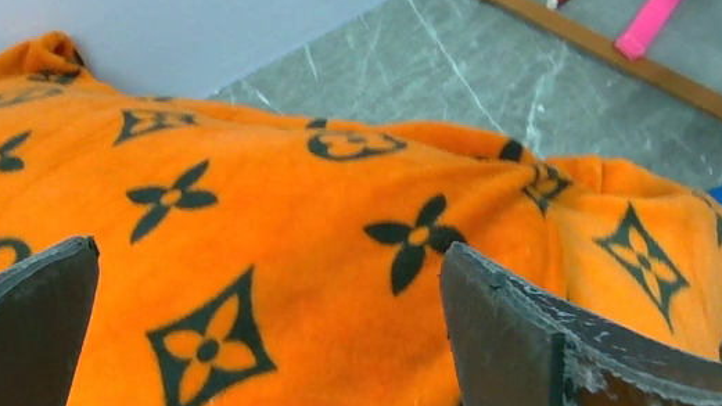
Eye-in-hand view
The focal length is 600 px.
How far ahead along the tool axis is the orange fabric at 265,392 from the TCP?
About 0.9 cm along the axis.

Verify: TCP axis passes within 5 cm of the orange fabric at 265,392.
No.

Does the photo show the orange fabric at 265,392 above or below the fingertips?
The orange fabric at 265,392 appears below the fingertips in the photo.

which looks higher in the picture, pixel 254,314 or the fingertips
In the picture, the fingertips appear higher than pixel 254,314.

